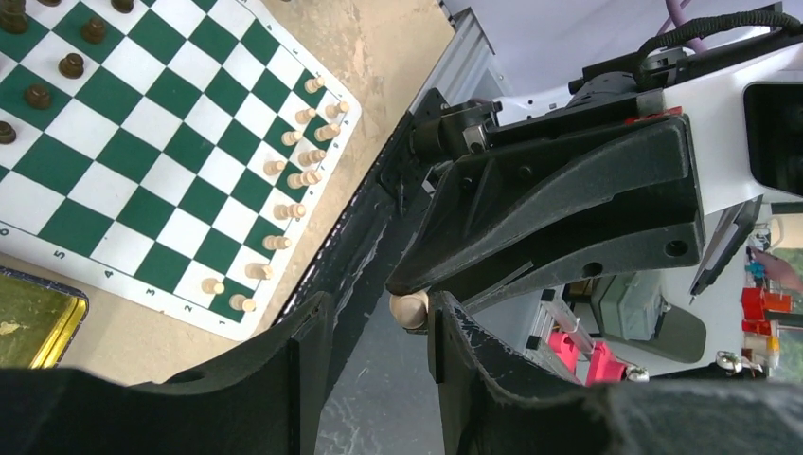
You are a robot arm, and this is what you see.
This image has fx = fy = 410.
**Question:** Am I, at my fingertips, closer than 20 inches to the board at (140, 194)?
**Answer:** Yes

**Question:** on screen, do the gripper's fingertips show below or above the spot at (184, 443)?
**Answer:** Above

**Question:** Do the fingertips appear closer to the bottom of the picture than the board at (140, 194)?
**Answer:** Yes

